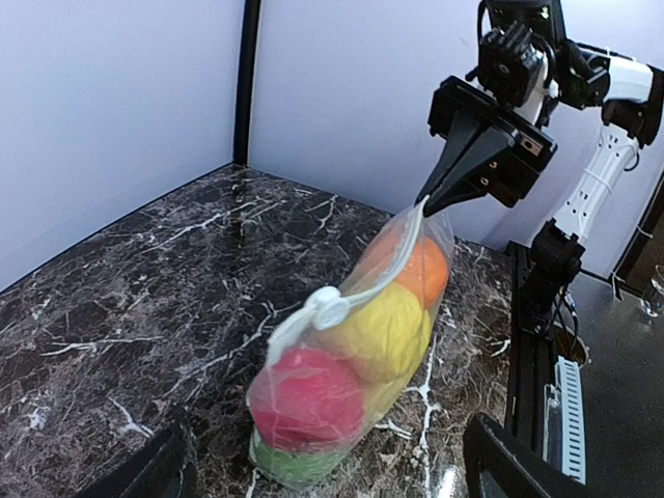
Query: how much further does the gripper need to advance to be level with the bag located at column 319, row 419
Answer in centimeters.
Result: 7.0
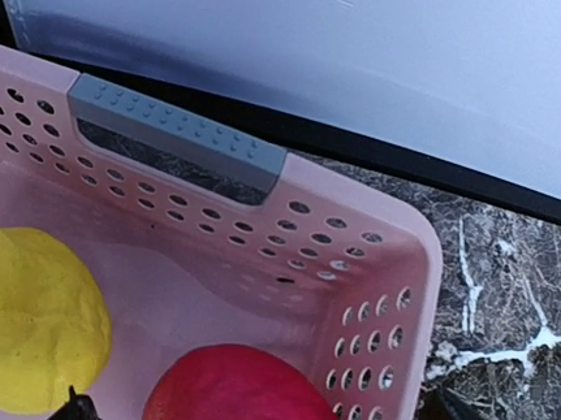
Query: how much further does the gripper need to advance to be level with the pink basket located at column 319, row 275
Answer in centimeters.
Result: 10.4
